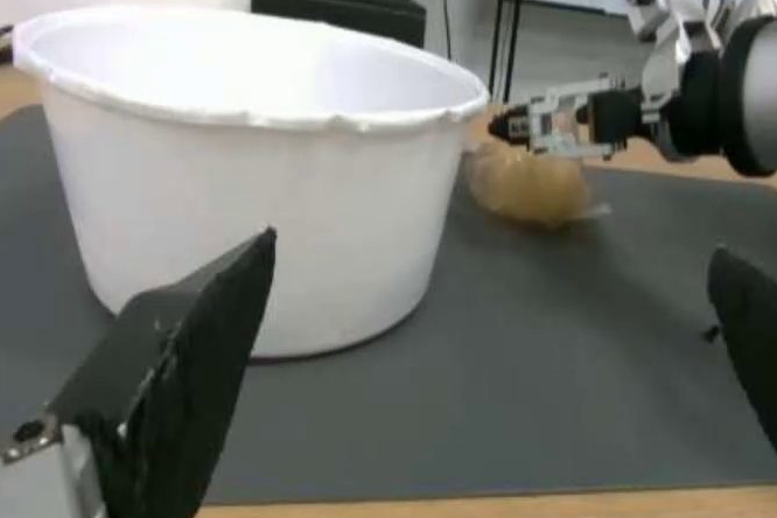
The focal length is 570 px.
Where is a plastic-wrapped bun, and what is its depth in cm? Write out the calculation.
Position in the image: (523, 186)
Edge pixels: (469, 171), (588, 200)
Apparent size = sqrt((588 - 469)^2 + (200 - 171)^2) = 122 px
Physical size ≈ 9.8 cm
Distance from the camera = focal length * physical size / apparent size = 570 * 9.8 / 122 = 45.8 cm
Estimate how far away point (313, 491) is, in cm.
23.2
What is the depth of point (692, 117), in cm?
35.0
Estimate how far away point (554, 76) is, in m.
3.041
